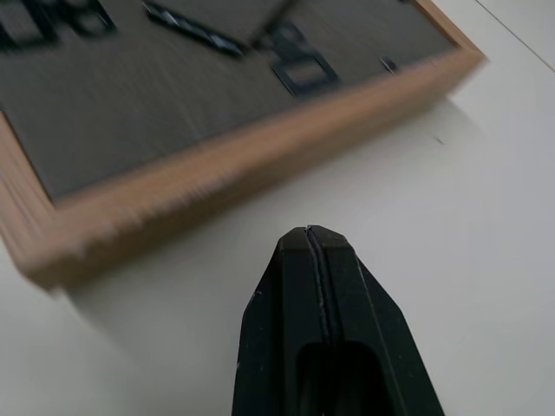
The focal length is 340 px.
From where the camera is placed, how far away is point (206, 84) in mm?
107

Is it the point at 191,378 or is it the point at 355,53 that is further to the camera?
the point at 355,53

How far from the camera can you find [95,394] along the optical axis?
0.08 m

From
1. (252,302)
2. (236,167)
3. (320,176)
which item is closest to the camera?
(252,302)

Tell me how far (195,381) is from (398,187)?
9.9 centimetres

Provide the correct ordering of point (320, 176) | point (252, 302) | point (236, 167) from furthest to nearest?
point (320, 176), point (236, 167), point (252, 302)

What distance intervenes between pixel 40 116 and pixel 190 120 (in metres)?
0.04

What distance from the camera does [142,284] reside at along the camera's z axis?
3.61 inches

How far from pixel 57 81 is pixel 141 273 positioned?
0.06 meters

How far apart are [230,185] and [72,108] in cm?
4.7

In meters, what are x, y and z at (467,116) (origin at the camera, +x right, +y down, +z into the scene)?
(0.097, -0.047, 0.169)

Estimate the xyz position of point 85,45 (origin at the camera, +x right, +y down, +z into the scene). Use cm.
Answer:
(-5.7, -5.0, 10.1)

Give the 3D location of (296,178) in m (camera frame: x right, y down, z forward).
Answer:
(0.008, -0.011, 0.121)

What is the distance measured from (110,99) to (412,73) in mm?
111

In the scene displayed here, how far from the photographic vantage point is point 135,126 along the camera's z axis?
0.09 metres

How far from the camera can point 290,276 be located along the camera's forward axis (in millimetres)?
68

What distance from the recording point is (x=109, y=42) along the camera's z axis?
0.342 ft

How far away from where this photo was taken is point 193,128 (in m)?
0.10

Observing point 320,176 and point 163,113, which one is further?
point 320,176

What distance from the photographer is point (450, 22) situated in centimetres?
15.9

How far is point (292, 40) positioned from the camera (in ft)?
0.41

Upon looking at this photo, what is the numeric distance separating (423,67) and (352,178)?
0.06 m
